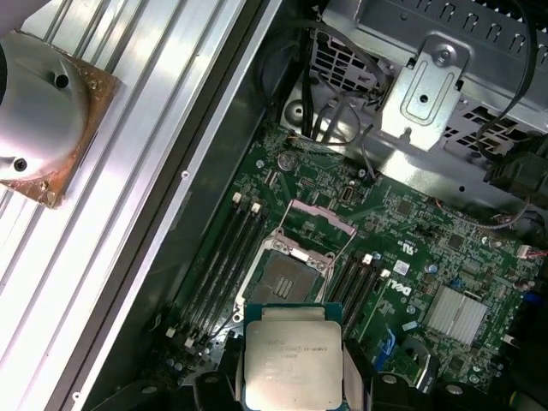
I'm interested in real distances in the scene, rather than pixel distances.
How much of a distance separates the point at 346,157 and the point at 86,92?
0.917ft

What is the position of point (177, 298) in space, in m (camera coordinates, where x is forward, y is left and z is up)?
(0.336, 0.096, -0.088)

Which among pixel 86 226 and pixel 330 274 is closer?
pixel 330 274

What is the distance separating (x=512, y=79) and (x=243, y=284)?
0.281 meters

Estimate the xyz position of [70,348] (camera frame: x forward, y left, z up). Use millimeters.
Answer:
(188, 115, -78)

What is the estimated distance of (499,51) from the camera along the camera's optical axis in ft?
0.823

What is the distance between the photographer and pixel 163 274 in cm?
27.4

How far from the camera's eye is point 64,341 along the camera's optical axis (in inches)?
14.10

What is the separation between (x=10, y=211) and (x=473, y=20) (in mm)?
476

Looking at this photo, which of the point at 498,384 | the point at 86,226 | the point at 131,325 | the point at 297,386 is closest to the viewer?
the point at 297,386

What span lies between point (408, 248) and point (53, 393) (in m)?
0.298

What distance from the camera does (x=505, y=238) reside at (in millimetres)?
323

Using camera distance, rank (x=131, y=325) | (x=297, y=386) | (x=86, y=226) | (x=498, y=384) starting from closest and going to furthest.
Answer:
(x=297, y=386) → (x=131, y=325) → (x=498, y=384) → (x=86, y=226)

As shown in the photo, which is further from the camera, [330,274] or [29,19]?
[29,19]

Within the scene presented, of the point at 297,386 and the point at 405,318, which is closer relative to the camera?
the point at 297,386

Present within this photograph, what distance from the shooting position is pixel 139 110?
36.6 centimetres

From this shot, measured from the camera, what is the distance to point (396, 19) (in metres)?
0.255

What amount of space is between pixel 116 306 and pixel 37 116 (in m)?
0.220

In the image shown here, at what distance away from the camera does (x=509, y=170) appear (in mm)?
256

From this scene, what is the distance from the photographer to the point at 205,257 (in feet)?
1.101

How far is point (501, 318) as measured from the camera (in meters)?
0.322

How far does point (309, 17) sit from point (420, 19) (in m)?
0.086

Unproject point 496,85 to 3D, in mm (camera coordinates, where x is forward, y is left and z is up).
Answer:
(250, -166, 93)
